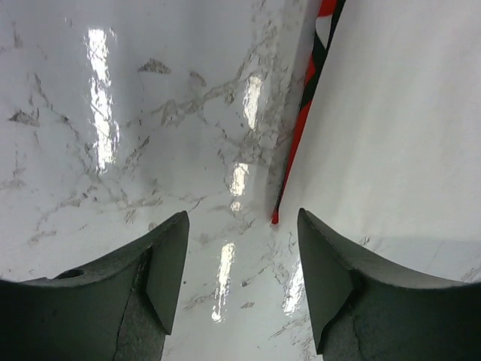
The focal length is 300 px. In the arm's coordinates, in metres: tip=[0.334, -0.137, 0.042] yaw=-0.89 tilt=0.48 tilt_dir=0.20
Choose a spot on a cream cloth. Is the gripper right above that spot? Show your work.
Cream cloth: pixel (398, 128)
Going straight down, the gripper lands at: (229, 190)
Offset right in the picture: about 0.108 m
Offset up in the picture: about 0.031 m
Picture right, in the arm's axes = (cos(yaw), sin(yaw)) = (cos(-0.89), sin(-0.89)) = (0.629, -0.777)
Picture up, in the arm's axes = (-sin(yaw), cos(yaw)) = (0.777, 0.629)
Move = offset right * picture right + offset up * picture up = 0.108 * (0.629, -0.777) + 0.031 * (0.777, 0.629) = (0.092, -0.064) m
New position = tip + move = (0.334, -0.137) + (0.092, -0.064) = (0.426, -0.201) m
Length of the move = sqrt(0.092^2 + (-0.064)^2) = 0.112 m
Lined up (within 0.02 m)? 0.112 >= 0.02, so no
